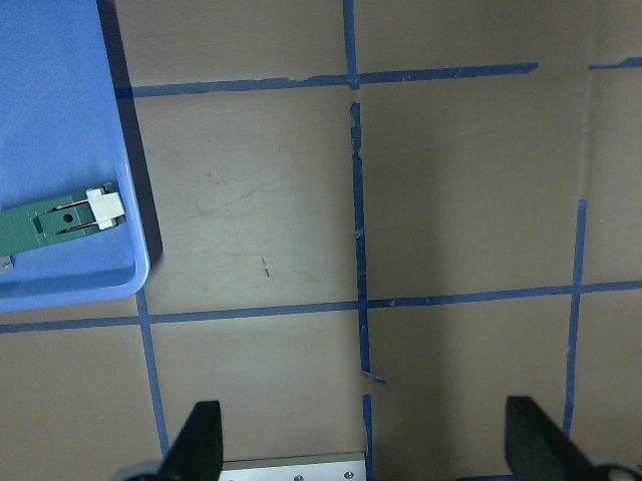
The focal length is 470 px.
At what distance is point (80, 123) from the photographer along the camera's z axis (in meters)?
0.459

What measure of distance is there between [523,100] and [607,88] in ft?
0.285

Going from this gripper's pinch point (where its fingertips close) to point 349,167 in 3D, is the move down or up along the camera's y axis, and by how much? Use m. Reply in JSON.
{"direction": "up", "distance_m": 0.134}

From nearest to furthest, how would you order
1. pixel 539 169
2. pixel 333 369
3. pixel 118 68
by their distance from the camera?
pixel 118 68 < pixel 539 169 < pixel 333 369

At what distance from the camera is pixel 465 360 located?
21.11 inches

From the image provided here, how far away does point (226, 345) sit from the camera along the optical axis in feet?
1.711

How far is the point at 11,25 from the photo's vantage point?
436mm

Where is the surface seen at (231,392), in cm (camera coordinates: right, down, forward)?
(-10.6, 17.3, 53.6)

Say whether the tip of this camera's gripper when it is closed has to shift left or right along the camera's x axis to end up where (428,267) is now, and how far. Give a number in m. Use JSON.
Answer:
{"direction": "right", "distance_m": 0.102}

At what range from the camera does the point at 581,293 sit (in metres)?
0.521

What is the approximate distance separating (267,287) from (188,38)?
0.261m

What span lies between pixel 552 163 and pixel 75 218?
0.476 meters

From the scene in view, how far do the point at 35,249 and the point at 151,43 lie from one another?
230 millimetres

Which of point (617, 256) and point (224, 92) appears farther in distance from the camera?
point (617, 256)

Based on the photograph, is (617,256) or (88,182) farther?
(617,256)

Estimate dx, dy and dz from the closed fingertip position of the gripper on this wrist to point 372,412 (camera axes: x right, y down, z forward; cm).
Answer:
(4.5, 14.3, 38.8)

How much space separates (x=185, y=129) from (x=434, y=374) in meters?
0.384

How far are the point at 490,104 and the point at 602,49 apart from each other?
122 mm

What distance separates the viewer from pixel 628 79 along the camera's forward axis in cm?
46.8

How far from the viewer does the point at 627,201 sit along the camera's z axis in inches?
19.61

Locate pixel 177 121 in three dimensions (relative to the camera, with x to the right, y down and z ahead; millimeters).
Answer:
(-146, -120, 463)

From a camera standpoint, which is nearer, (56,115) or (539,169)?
(56,115)

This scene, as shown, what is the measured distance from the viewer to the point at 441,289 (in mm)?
514

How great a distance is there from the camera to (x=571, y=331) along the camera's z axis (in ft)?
1.746

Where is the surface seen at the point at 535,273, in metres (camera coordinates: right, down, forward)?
(0.233, 0.034, 0.514)

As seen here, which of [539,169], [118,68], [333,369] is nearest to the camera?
[118,68]

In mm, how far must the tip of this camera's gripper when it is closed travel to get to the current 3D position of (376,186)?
347
